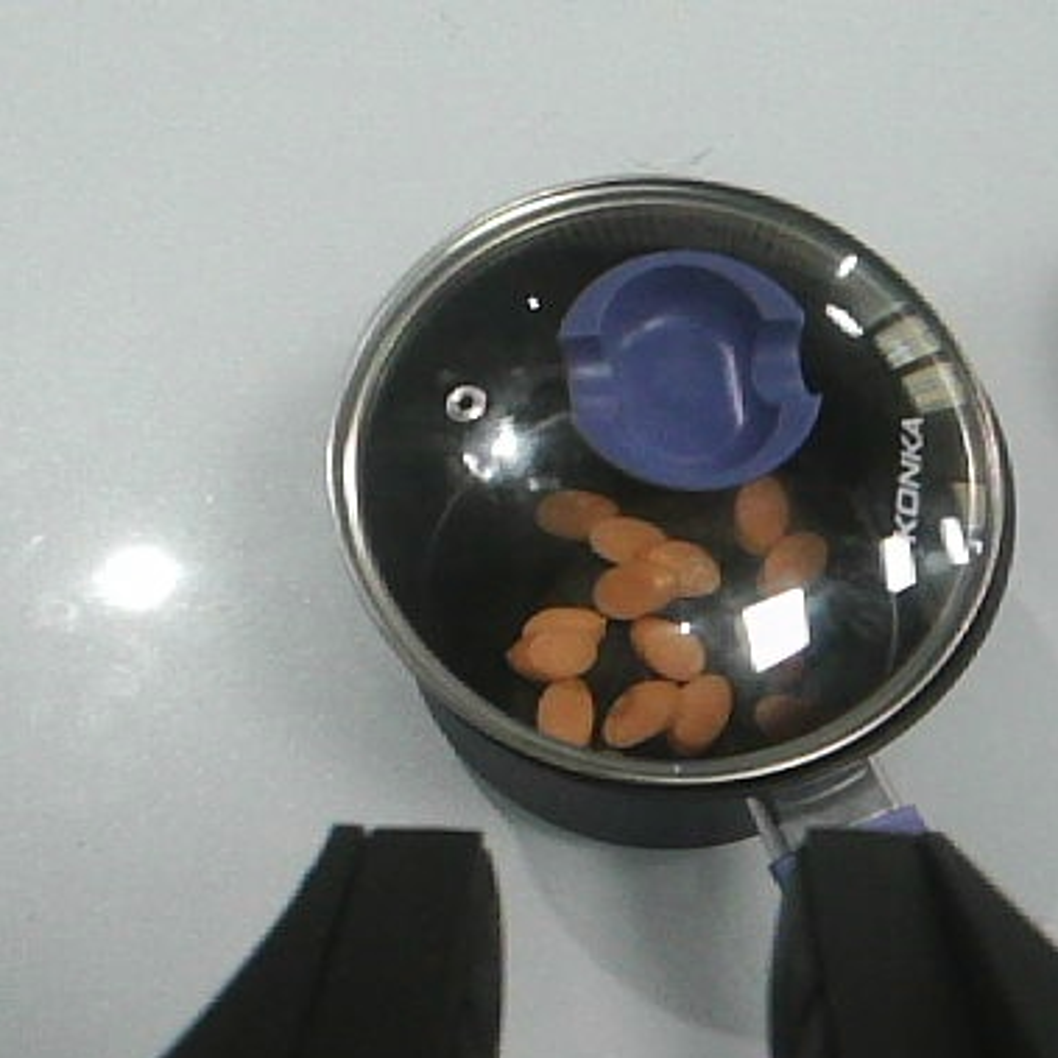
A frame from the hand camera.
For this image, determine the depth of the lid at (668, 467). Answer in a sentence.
Seen from the camera, the lid at (668, 467) lies at a depth of 310 millimeters.

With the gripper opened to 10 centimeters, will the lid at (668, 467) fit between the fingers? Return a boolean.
False

